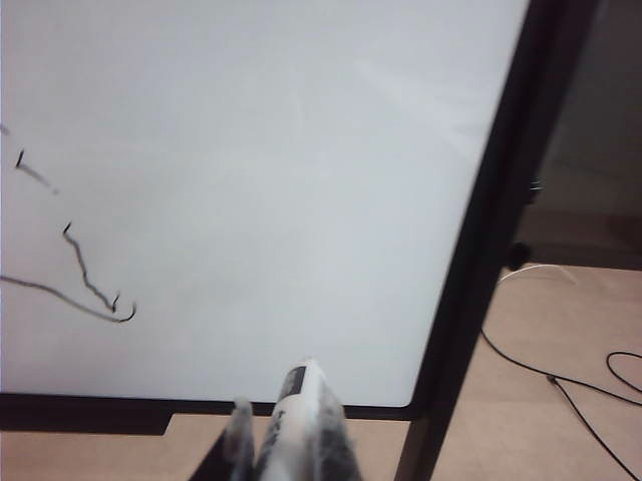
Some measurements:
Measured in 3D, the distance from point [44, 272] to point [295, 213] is 20 centimetres.
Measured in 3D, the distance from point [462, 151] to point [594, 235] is 246 centimetres.
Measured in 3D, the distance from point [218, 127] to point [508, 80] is 19 centimetres.
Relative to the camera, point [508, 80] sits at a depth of 30 centimetres.
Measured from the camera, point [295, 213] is 34 centimetres away.
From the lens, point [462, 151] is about 32 centimetres away.
